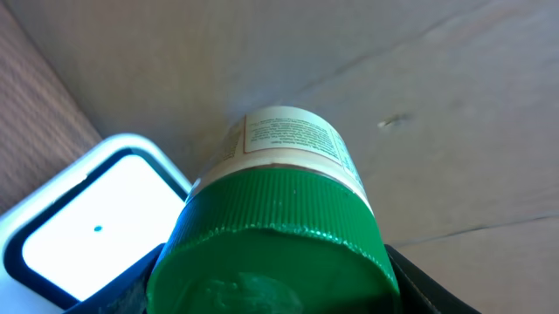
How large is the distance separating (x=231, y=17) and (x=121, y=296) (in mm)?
193

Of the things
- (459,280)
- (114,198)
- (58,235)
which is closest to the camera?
(58,235)

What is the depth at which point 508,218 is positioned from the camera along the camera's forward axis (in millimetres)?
202

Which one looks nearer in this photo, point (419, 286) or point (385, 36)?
point (419, 286)

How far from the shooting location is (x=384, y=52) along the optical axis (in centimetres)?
18.3

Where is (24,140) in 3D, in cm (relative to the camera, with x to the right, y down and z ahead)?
(-18.0, -1.1, 20.0)

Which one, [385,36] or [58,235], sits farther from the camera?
[385,36]

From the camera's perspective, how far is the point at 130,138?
17.5cm

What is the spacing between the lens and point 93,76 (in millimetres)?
249

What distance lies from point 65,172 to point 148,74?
0.120 m

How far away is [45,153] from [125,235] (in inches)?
4.18

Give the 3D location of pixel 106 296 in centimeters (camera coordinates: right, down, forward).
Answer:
(-3.7, 3.0, 6.0)

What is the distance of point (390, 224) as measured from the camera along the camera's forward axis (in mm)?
233

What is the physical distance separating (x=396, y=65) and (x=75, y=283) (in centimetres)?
22.2

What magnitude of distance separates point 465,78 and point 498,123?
0.122 feet

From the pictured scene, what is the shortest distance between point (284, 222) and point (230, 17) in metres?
0.185

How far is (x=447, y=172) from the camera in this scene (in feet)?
0.663

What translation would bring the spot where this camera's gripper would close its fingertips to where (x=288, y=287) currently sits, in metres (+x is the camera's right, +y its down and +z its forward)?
(0.003, -0.003, -0.027)

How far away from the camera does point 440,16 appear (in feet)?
0.547

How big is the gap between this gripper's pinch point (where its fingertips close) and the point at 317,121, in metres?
0.056

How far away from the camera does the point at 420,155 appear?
7.99 inches

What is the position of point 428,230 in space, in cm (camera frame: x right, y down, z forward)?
(12.1, 6.0, 22.6)

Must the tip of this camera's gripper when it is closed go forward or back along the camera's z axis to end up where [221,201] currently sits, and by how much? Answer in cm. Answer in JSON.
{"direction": "back", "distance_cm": 2.4}

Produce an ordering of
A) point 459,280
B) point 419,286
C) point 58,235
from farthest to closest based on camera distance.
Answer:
point 459,280, point 58,235, point 419,286

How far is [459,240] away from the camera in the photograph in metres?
0.221

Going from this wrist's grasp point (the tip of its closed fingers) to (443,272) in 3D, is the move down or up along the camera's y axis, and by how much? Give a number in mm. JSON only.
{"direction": "down", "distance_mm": 64}

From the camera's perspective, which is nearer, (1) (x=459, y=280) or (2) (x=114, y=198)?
(2) (x=114, y=198)
